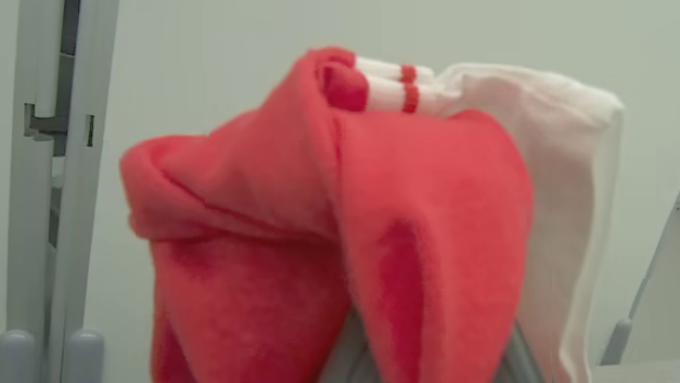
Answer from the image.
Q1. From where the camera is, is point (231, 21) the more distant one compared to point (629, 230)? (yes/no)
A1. No.

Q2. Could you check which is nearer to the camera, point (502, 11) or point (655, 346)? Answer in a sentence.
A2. I'd say point (502, 11).

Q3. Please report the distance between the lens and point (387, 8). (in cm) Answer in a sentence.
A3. Its depth is about 63.6 cm.

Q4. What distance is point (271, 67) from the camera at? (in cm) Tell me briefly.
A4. Looks like 62.3 cm.

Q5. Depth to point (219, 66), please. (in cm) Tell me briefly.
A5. Somewhere near 60.8 cm.

